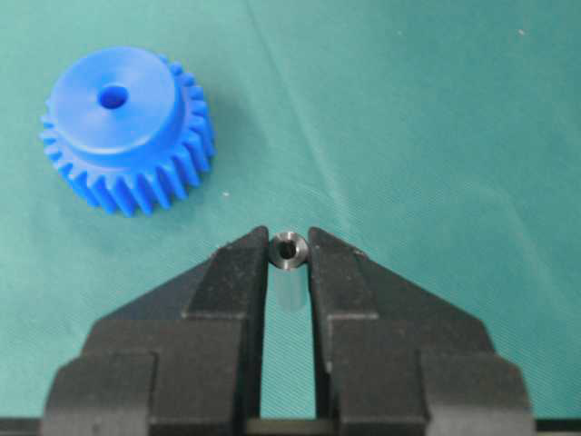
(1) Is the silver-grey shaft at x=288, y=252 or is the point at x=161, y=305 the farther one from the camera?
A. the silver-grey shaft at x=288, y=252 B. the point at x=161, y=305
Solution: A. the silver-grey shaft at x=288, y=252
(2) In this picture, how far from the camera is the point at x=298, y=402?
A. 6 centimetres B. 51 centimetres C. 13 centimetres D. 25 centimetres
Solution: D. 25 centimetres
(3) Which is at a greater distance from the camera, the point at x=528, y=150 or the point at x=42, y=19?
A. the point at x=528, y=150 B. the point at x=42, y=19
Solution: B. the point at x=42, y=19
(4) The point at x=539, y=328 and the point at x=31, y=170: which is further from the camera?
A. the point at x=31, y=170 B. the point at x=539, y=328
Solution: A. the point at x=31, y=170
(5) Tell me the distance from the viewpoint to the point at x=93, y=167.
A. 27 centimetres B. 99 centimetres C. 51 centimetres D. 191 centimetres
Solution: A. 27 centimetres
